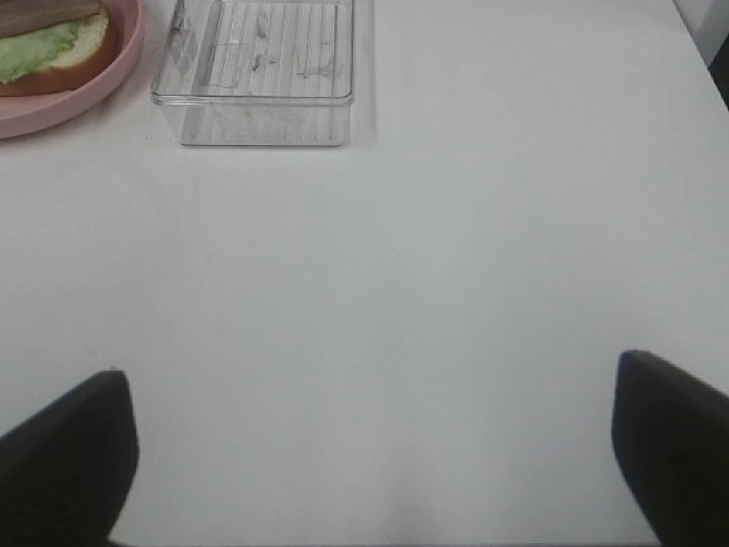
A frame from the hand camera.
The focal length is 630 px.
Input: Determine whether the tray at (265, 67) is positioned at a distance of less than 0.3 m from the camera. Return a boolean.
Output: False
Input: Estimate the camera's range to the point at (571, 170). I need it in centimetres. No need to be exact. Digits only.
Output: 44
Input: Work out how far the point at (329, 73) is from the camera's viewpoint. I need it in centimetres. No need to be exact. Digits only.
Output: 49
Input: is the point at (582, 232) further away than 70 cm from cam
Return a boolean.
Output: False
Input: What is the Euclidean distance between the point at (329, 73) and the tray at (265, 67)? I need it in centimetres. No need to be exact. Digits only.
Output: 5
